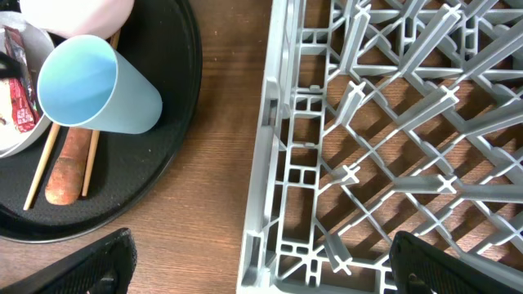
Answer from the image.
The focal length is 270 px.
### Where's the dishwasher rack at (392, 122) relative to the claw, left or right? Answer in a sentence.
Relative to the gripper, the dishwasher rack at (392, 122) is on the right.

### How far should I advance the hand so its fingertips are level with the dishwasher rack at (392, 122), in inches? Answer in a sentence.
The forward distance from the fingertips along the gripper's axis to the dishwasher rack at (392, 122) is 6.4 in.

